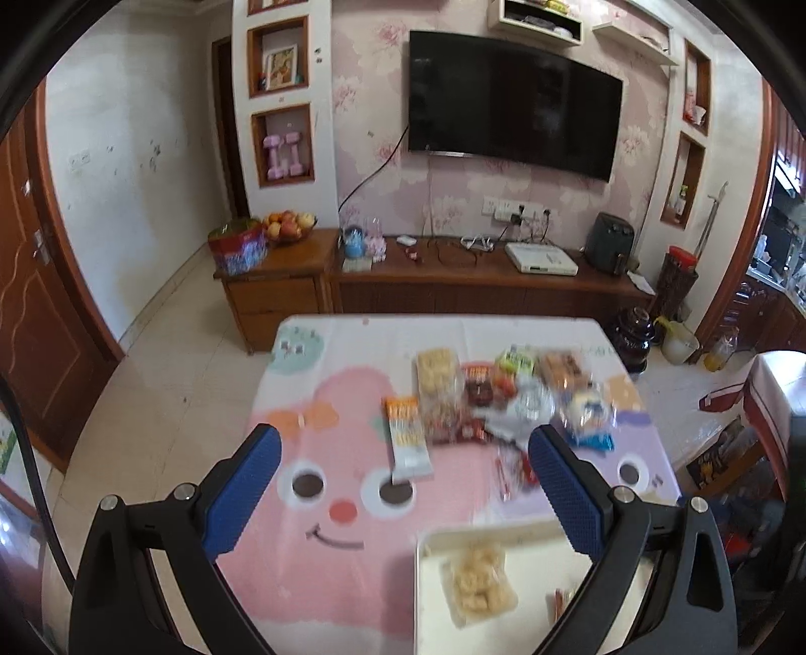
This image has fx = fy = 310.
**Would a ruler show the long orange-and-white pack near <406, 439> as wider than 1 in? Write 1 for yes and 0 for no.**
1

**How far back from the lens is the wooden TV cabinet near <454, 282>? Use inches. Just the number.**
51.0

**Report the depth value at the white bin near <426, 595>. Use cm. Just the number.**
24.8

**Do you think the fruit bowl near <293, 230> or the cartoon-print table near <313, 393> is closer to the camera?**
cartoon-print table

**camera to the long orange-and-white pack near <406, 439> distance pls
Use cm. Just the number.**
38.7

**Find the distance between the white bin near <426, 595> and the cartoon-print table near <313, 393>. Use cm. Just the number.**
32.7

